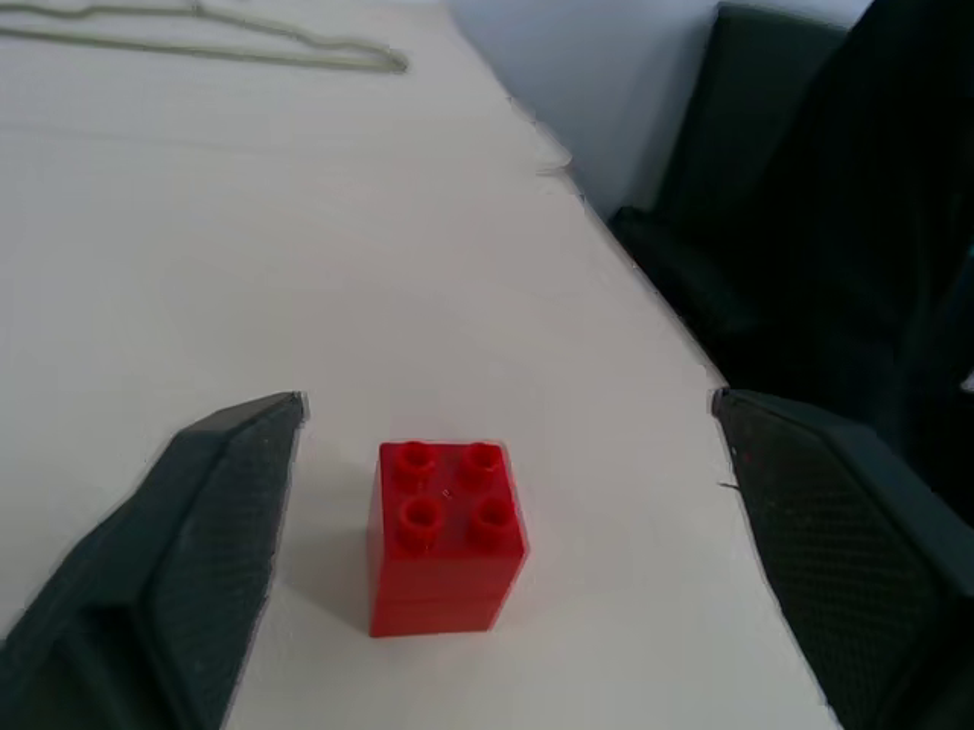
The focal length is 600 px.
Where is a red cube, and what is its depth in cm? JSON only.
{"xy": [448, 543], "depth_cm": 13.1}
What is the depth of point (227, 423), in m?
0.079
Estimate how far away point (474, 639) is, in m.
0.154
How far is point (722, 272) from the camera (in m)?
0.782
